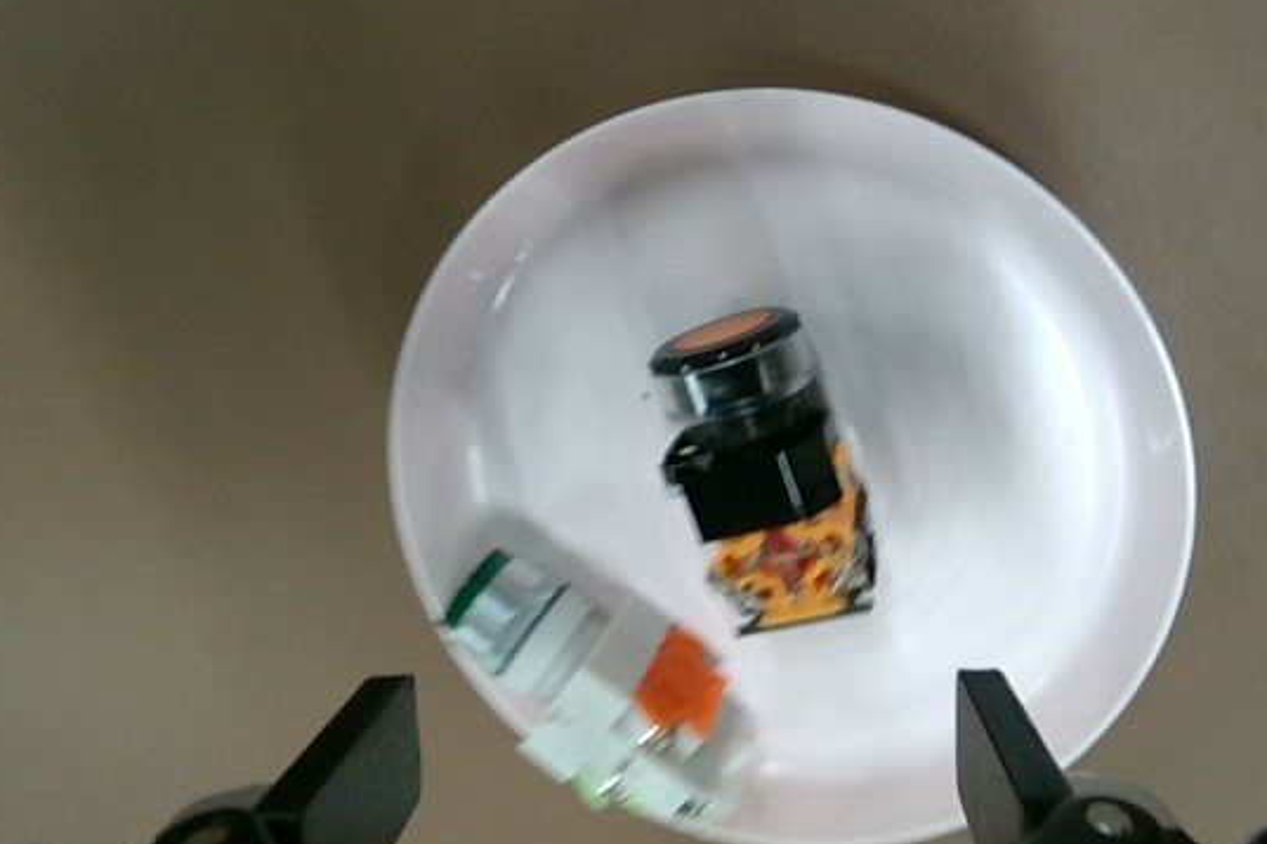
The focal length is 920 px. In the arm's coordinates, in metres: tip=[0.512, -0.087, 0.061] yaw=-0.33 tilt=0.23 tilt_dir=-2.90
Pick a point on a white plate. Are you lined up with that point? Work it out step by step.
White plate: pixel (1001, 376)
Where the gripper would land: (732, 580)
Gap right in the image ≈ 0.057 m
Gap up in the image ≈ 0.043 m
Image right, in the arm's axes = (cos(yaw), sin(yaw)) = (cos(-0.33), sin(-0.33)) = (0.946, -0.324)
Image up, in the arm's axes = (-sin(yaw), cos(yaw)) = (0.324, 0.946)
Move = gap right * image right + gap up * image up = 0.057 * (0.946, -0.324) + 0.043 * (0.324, 0.946) = (0.068, 0.022) m
New position = tip + move = (0.512, -0.087) + (0.068, 0.022) = (0.580, -0.065) m
Length of the move = sqrt(0.068^2 + 0.022^2) = 0.071 m
Lined up (within 0.02 m)? 0.071 >= 0.02, so no
